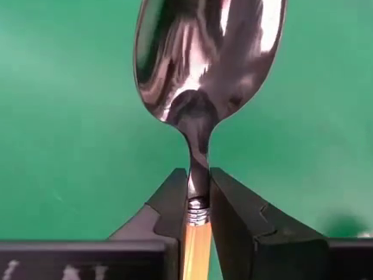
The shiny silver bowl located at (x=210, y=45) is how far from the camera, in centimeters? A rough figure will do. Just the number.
9

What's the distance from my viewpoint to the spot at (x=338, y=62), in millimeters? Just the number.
165

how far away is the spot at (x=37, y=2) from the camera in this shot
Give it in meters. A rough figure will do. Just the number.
0.19

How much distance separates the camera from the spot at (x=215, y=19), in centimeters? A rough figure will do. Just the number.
9

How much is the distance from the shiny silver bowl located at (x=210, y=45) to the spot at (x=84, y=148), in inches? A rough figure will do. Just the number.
5

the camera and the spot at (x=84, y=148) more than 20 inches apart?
no

